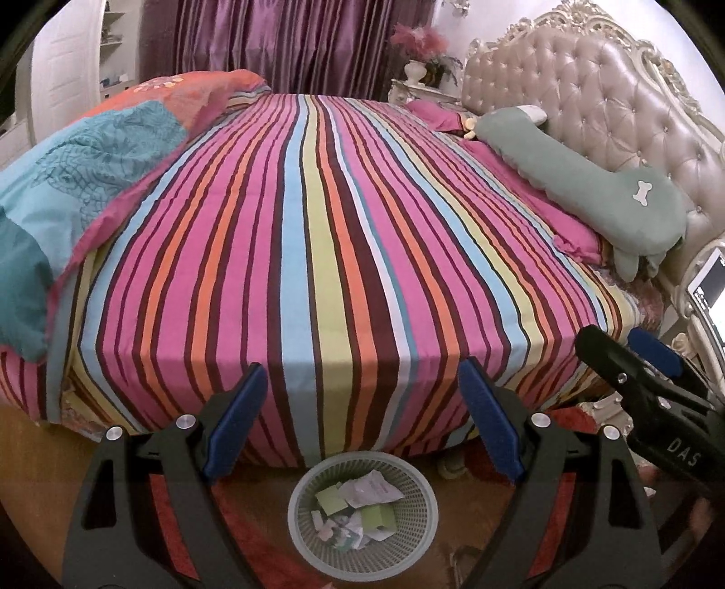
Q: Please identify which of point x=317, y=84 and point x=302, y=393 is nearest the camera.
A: Weighing point x=317, y=84 against point x=302, y=393 for camera distance, the nearer is point x=302, y=393.
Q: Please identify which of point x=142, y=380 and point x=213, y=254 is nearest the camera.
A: Weighing point x=142, y=380 against point x=213, y=254 for camera distance, the nearer is point x=142, y=380.
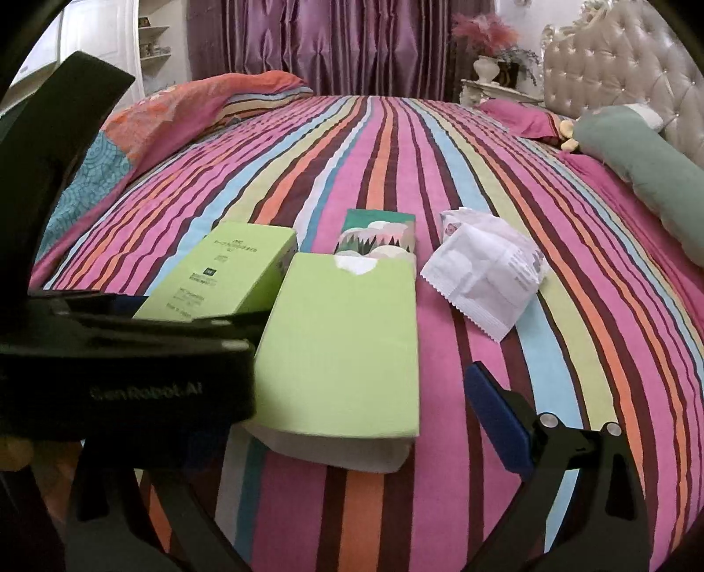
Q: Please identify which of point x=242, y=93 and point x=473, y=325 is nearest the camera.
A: Weighing point x=242, y=93 against point x=473, y=325 for camera distance, the nearer is point x=473, y=325.
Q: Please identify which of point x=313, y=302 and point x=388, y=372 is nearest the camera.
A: Weighing point x=313, y=302 against point x=388, y=372 for camera distance, the nearer is point x=388, y=372.
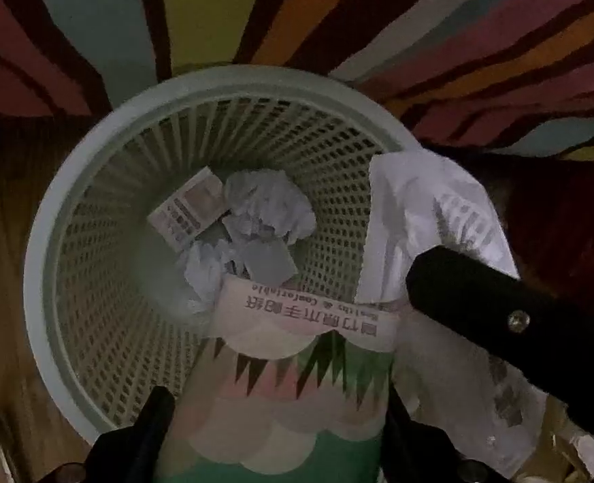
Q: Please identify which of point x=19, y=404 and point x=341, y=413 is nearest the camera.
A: Weighing point x=19, y=404 against point x=341, y=413 for camera distance, the nearer is point x=341, y=413.
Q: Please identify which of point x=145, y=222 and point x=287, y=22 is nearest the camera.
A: Weighing point x=145, y=222 against point x=287, y=22 for camera distance, the nearer is point x=287, y=22.
